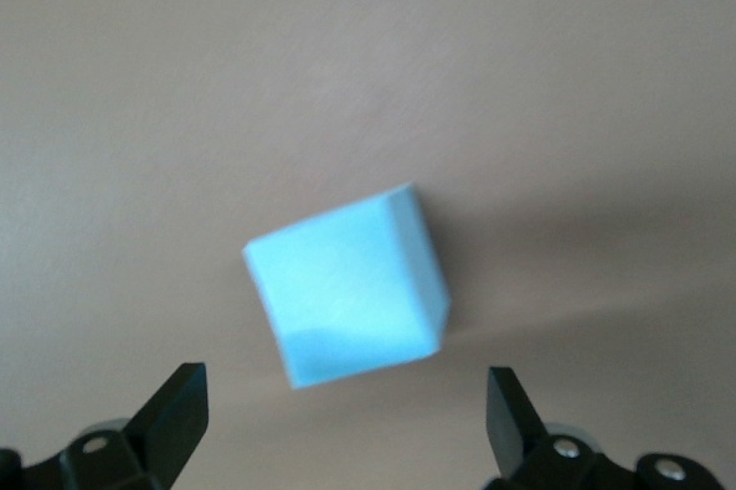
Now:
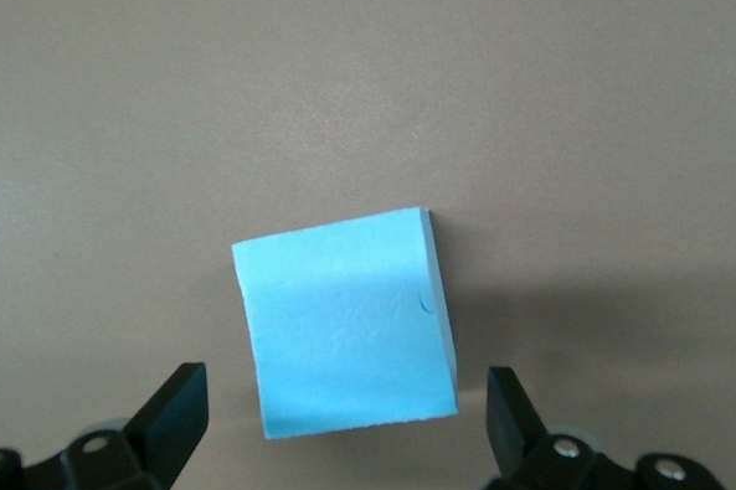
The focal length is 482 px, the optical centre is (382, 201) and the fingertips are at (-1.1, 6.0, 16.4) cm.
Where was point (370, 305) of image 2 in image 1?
[361, 277]
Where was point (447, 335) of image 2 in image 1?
[434, 289]
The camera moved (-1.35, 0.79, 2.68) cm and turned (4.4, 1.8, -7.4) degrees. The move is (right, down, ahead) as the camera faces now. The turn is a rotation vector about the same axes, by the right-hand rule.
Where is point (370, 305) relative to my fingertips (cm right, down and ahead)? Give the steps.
In image 1: (361, 277)
Lens distortion: small
With the camera's turn undone = (361, 277) rotated by (-4.4, -1.8, 7.4) degrees = (333, 311)
Shift in x = 333 - 370 = -37 px
Pixels from centre = 333 - 382 = -49 px
Depth = (focal length * move right - pixels from centre * move ahead) / shift = (482 * (-1.35) - (-49) * 2.68) / (-37) = (-650.7 - (-131.32)) / (-37) = -519.38 / (-37) = 14.0 cm
Right of the camera = (x - centre x) * depth / focal length = (370 - 382) * 14.0 / 482 = -0.3 cm
Down from the camera = (y - centre y) * depth / focal length = (305 - 201) * 14.0 / 482 = 3.0 cm
Offset = (right, down, depth) - fingertips = (-0.3, 3.0, 14.0) - (-1.1, 6.0, 16.4) = (0.8, -3.0, -2.4) cm
Would closing now pinch that exact spot? no
